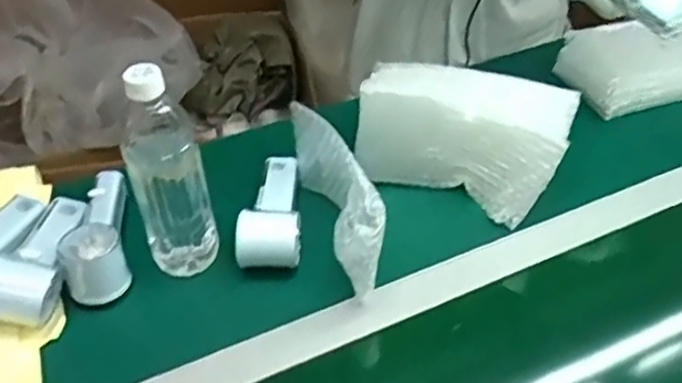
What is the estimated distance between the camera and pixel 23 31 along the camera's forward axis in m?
1.361

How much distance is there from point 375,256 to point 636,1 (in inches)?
15.67

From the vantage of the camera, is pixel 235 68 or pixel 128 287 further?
pixel 235 68

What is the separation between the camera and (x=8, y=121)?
1.518 meters

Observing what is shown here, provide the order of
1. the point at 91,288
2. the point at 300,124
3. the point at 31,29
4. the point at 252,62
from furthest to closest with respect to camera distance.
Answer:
1. the point at 252,62
2. the point at 31,29
3. the point at 300,124
4. the point at 91,288

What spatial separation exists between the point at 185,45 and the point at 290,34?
38.6 cm

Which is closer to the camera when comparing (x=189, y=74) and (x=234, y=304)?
(x=234, y=304)

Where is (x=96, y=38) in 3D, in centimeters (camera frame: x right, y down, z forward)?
(-53.0, -33.3, 142.8)

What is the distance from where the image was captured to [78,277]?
23.97 inches

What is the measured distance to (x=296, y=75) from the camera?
1663 mm

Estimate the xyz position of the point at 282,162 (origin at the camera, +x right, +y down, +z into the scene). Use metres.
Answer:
(-0.065, -0.033, 0.732)

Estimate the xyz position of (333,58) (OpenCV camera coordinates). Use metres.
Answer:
(-0.017, -0.308, 1.521)

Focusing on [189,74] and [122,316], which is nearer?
[122,316]

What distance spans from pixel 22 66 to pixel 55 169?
40.9 centimetres

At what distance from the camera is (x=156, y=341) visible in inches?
24.86

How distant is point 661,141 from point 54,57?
3.973ft

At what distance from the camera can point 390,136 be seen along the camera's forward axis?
0.696 metres

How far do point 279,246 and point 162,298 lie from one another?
0.441ft

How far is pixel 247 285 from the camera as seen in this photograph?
667 mm

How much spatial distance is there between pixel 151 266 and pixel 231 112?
97.0cm

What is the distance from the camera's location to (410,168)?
729 millimetres

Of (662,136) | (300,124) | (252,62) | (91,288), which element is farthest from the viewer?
(252,62)

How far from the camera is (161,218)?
604mm
